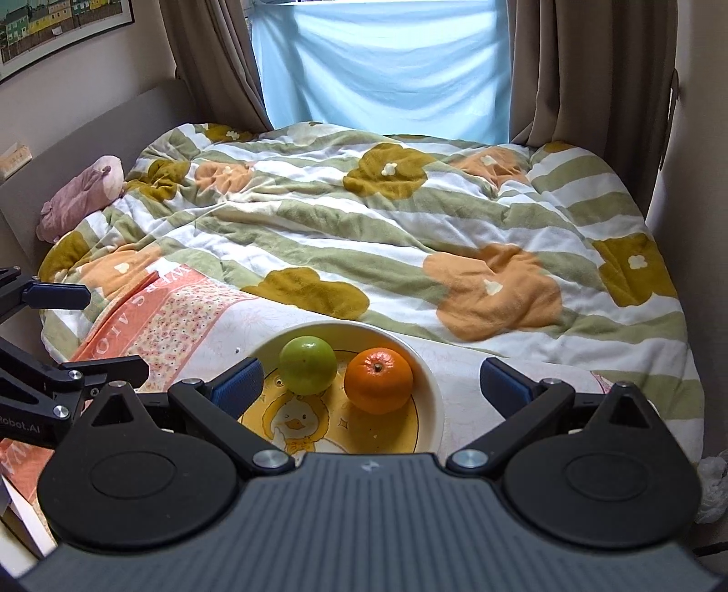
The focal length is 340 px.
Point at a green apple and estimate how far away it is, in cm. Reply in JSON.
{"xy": [308, 371], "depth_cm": 28.1}
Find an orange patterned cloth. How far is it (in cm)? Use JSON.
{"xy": [150, 314], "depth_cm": 41.1}
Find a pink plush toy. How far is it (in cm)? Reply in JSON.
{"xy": [82, 196], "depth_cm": 83.8}
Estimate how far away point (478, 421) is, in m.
0.275
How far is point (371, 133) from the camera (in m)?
1.056
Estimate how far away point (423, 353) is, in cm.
34.9
